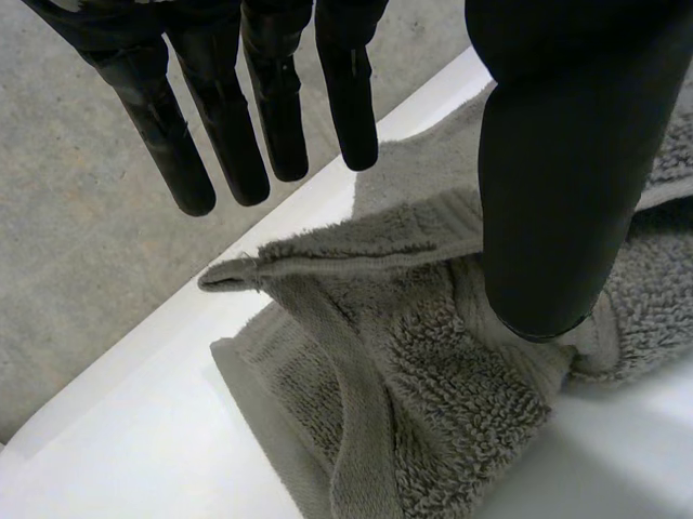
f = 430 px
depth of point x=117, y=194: 52 cm
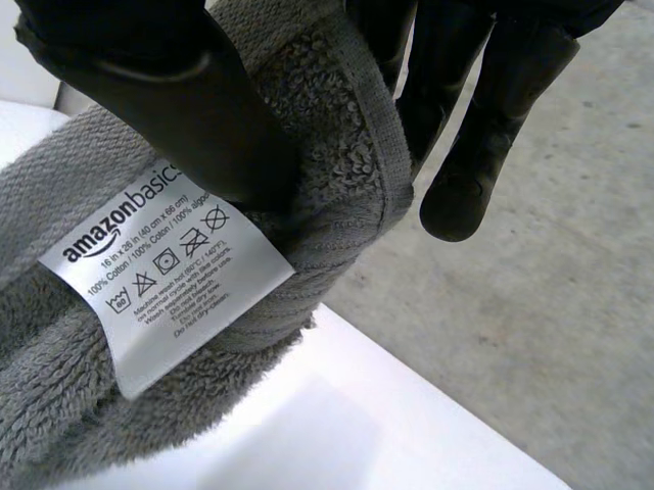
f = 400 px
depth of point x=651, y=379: 52 cm
